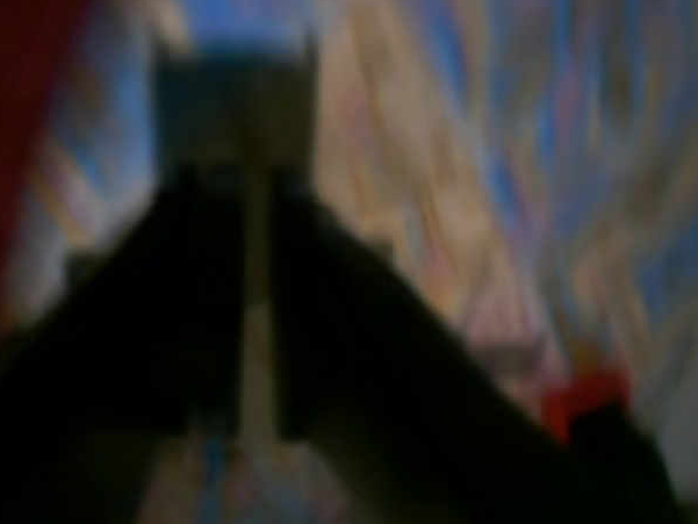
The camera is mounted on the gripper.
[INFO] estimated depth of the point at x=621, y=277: 206 mm
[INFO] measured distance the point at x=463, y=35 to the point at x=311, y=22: 37 mm
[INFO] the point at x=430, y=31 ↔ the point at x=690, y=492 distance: 224 mm
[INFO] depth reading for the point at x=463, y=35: 148 mm
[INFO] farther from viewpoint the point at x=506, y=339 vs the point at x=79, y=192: The point at x=506, y=339
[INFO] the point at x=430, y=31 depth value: 144 mm
